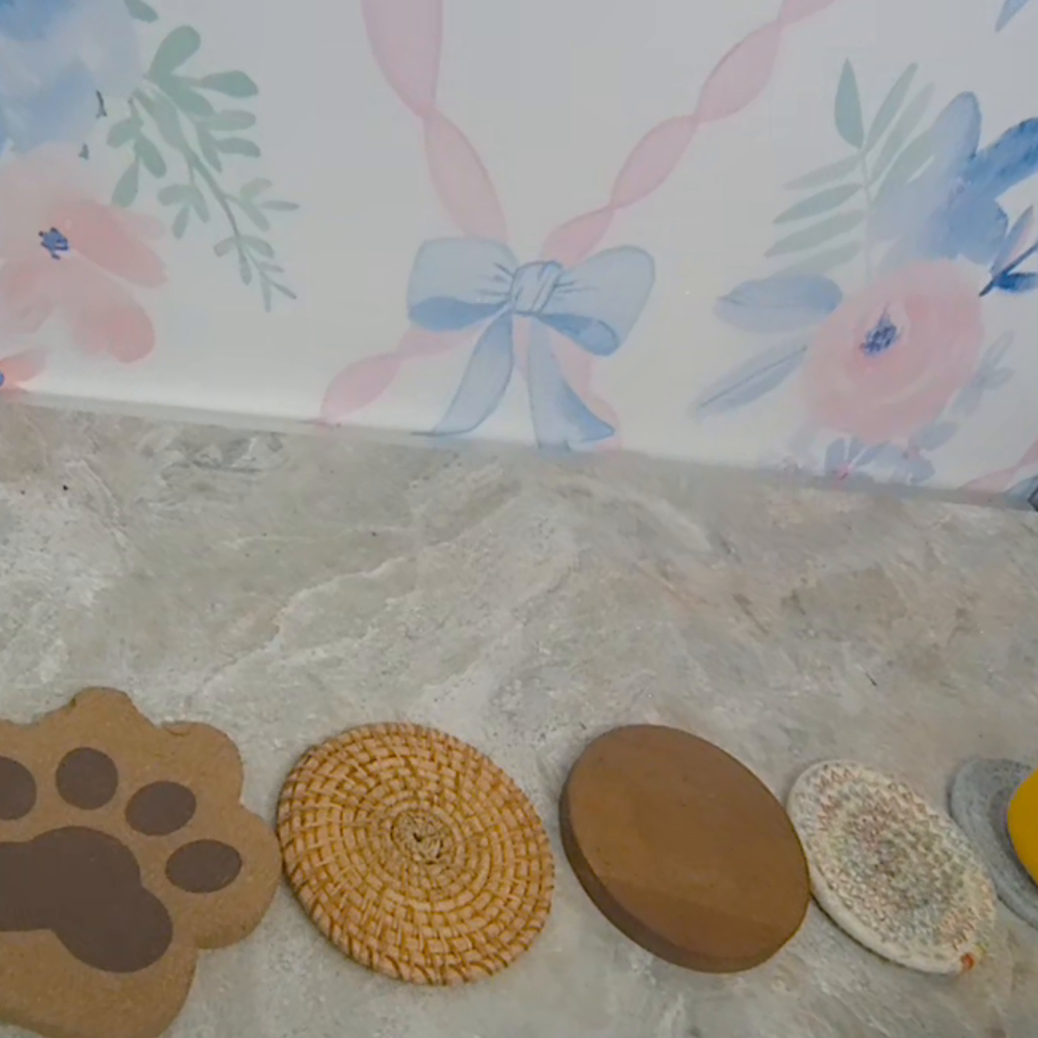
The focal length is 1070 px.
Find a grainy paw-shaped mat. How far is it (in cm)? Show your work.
Location: (85, 866)
Opposite edges: (26, 1027), (143, 713)
Apparent span = √((143 - 26)² + (1027 - 713)²) = 335 px
True span ≈ 11.2 cm
Distance = focal length × true span / apparent span = 1070 × 11.2 / 335 = 35.8 cm
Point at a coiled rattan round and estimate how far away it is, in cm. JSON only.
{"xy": [412, 850], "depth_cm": 39.5}
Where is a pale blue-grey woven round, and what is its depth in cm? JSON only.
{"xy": [986, 794], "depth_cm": 54.1}
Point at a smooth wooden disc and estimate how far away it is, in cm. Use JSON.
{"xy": [683, 842], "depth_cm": 43.9}
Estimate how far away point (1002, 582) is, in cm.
71.0
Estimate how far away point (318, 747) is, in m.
0.411
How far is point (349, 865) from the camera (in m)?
0.381
